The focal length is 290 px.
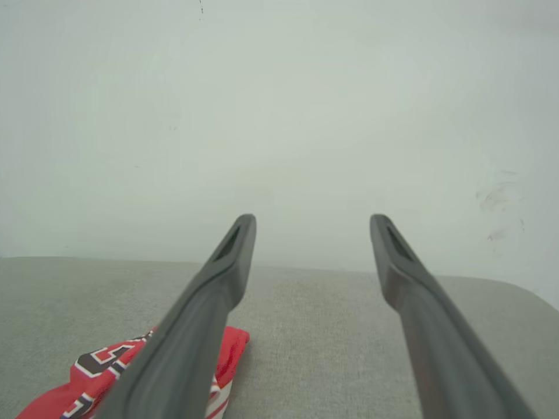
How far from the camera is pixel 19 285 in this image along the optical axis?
505 mm

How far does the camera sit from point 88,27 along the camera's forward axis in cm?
67.0

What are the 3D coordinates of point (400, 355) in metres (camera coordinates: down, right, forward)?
(0.167, 0.138, 0.311)

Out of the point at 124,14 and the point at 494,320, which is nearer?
the point at 494,320

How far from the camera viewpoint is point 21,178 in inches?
32.52

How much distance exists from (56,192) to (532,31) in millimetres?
1184

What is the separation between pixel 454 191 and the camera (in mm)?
598

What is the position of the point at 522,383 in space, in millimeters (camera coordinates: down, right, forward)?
(186, 256, 266)

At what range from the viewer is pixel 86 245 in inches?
33.22

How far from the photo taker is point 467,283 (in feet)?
1.516

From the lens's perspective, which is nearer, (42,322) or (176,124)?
(42,322)

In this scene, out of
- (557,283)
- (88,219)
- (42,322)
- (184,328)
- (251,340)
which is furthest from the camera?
(88,219)

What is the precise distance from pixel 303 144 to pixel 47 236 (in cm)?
78.5

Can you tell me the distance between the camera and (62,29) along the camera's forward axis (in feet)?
2.242

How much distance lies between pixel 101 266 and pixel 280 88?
1.659 ft

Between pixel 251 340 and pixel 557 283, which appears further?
pixel 557 283

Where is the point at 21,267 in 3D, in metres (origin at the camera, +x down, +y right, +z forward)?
(0.112, -0.491, 0.575)

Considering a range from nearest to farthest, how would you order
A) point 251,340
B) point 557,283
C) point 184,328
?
point 184,328
point 251,340
point 557,283

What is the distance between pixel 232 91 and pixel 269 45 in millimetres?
125

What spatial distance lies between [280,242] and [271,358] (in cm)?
40.8

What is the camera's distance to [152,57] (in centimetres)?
65.8

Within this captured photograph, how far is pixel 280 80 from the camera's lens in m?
0.613

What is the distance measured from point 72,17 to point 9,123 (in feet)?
1.106
